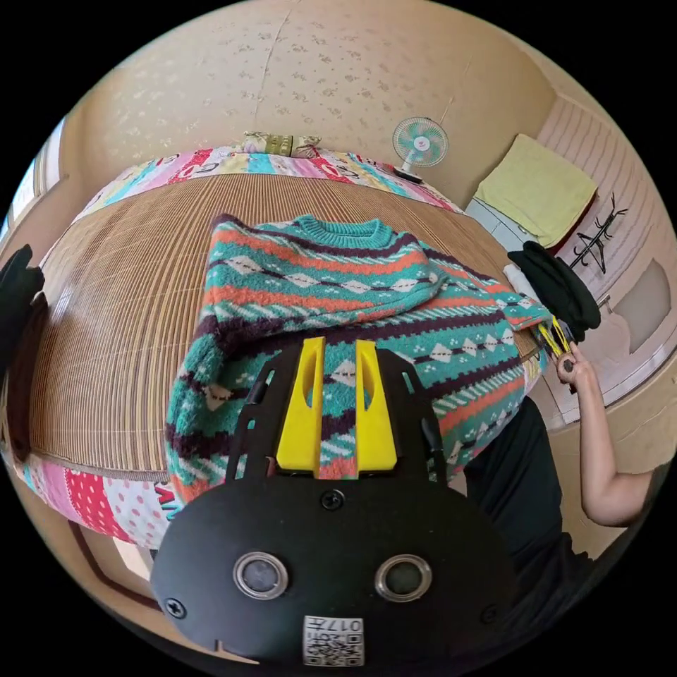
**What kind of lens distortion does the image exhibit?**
Strong circular fisheye distortion.

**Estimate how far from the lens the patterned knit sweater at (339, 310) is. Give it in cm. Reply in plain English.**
Around 33.1 cm.

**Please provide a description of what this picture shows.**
A fisheye view shows a black gripper with yellow jaws in front of a colorful patterned sweater laid on a striped mat on a bed, with a person at the right holding another yellow-jawed device near a sleeve.

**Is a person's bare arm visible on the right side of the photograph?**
Yes, a bare arm is visible on the right side.

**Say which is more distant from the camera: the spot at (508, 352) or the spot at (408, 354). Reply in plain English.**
Looks like the spot at (508, 352).

